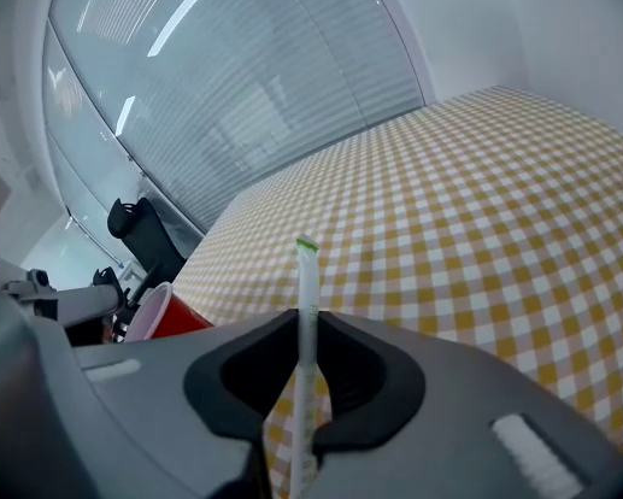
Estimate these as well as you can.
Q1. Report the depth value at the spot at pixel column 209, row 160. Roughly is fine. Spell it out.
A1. Five hundred forty-three millimetres.

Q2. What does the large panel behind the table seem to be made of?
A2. It seems to be made of glass.

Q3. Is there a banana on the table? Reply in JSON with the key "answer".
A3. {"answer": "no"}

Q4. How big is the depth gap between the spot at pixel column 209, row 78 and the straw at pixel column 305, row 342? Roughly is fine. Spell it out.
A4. Two hundred twenty millimetres.

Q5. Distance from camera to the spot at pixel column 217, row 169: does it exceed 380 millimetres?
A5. Yes.

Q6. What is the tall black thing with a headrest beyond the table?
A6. an office chair

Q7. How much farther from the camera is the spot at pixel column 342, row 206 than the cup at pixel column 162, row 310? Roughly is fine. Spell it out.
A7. One hundred six millimetres.

